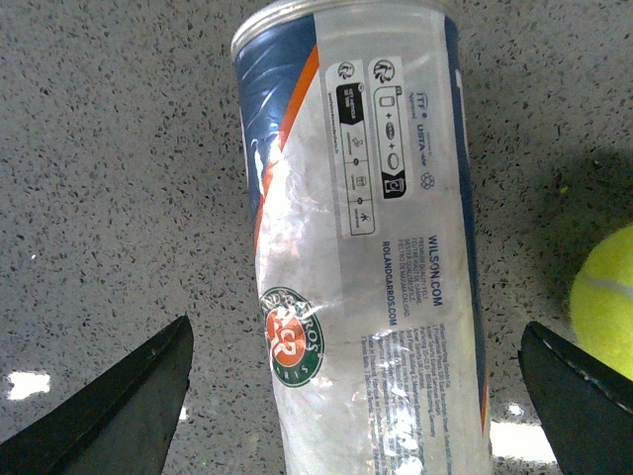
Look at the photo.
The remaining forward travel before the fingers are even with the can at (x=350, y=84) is 0.029 meters.
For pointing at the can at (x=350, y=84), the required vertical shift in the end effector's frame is up.
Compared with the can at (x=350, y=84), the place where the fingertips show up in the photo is lower.
